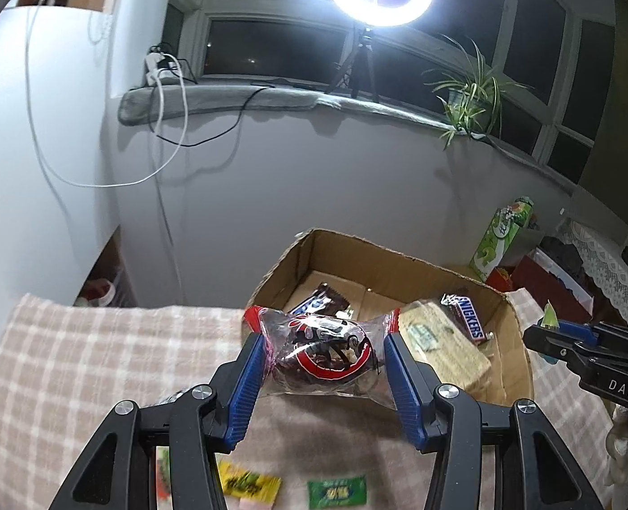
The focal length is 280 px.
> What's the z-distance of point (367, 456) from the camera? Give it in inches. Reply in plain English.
From where the picture was taken, point (367, 456) is about 6.8 inches away.
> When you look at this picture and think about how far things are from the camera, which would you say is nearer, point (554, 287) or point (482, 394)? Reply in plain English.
Between point (482, 394) and point (554, 287), the nearer to the camera turns out to be point (482, 394).
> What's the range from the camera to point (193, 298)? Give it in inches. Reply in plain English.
Relative to the camera, point (193, 298) sits at a depth of 29.3 inches.
